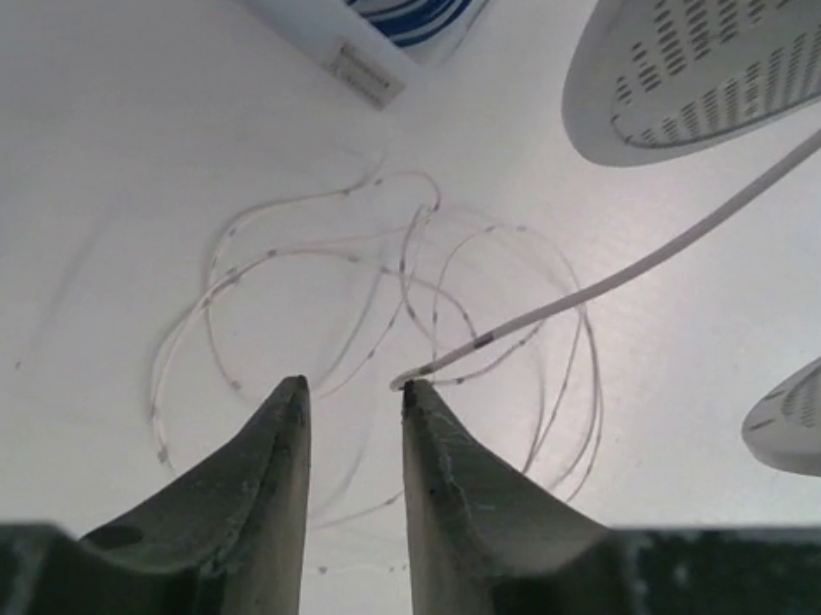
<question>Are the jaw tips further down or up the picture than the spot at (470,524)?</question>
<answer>up</answer>
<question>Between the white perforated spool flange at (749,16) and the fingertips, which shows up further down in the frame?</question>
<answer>the fingertips</answer>
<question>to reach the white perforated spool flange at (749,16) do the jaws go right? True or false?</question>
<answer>true</answer>
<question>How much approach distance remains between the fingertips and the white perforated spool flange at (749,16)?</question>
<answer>2.3 centimeters</answer>
